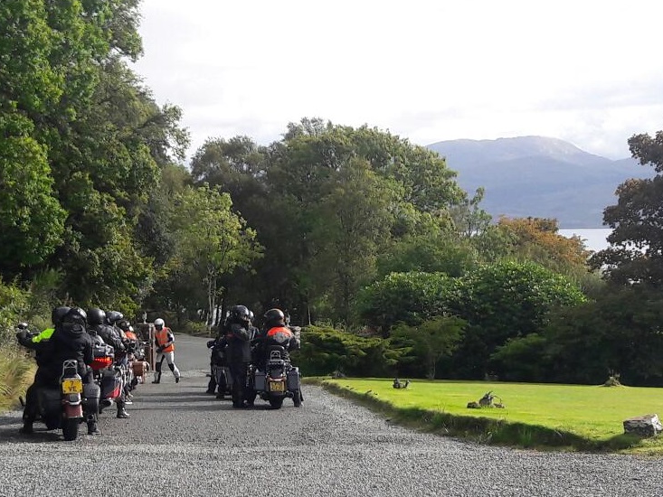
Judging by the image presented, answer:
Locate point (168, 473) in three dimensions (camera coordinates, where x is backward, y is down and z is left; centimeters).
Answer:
(-887, 185, 132)

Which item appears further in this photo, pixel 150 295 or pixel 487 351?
pixel 150 295

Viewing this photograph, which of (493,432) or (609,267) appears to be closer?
(493,432)

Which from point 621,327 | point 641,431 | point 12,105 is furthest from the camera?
point 621,327

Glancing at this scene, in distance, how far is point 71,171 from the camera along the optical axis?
103 ft

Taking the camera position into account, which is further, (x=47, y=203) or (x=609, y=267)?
(x=609, y=267)

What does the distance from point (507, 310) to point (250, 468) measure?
2581 cm

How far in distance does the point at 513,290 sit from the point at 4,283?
1568 cm

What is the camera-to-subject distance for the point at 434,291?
3459 cm

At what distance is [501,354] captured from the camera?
32.2 metres

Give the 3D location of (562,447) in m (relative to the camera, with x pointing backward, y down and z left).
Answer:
(-11.35, 2.16, -2.49)

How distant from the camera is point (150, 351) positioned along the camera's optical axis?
25233 millimetres

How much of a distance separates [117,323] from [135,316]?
1259 inches

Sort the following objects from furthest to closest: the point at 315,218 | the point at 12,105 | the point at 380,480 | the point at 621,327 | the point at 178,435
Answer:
1. the point at 315,218
2. the point at 621,327
3. the point at 12,105
4. the point at 178,435
5. the point at 380,480

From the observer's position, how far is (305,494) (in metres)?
7.83

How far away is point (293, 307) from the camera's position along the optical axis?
244 feet

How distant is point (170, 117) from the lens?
139 feet

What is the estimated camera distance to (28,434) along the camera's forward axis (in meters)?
12.8

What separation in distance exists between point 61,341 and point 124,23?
25707mm

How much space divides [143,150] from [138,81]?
11604mm

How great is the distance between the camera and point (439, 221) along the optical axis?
63.5m

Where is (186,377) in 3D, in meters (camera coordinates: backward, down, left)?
(-27.51, 3.28, 3.66)

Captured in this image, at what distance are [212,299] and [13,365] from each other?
4915 cm
